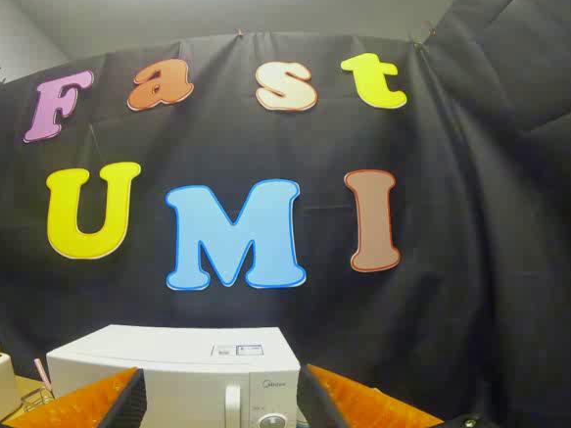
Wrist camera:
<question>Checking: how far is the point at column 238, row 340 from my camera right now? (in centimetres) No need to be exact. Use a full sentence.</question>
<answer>Seen from the camera, the point at column 238, row 340 lies at a depth of 54 cm.</answer>
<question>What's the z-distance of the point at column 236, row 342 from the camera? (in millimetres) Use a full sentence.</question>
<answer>The camera sees the point at column 236, row 342 at a depth of 527 mm.</answer>
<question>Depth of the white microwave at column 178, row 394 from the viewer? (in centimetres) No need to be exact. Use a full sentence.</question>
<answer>The z-distance from the camera to the white microwave at column 178, row 394 is 36 cm.</answer>
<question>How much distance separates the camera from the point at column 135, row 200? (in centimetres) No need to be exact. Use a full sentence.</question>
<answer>In camera coordinates, the point at column 135, row 200 has a depth of 79 cm.</answer>
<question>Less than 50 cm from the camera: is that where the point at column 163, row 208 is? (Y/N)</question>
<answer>N</answer>
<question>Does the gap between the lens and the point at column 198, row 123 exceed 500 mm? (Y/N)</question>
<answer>Y</answer>
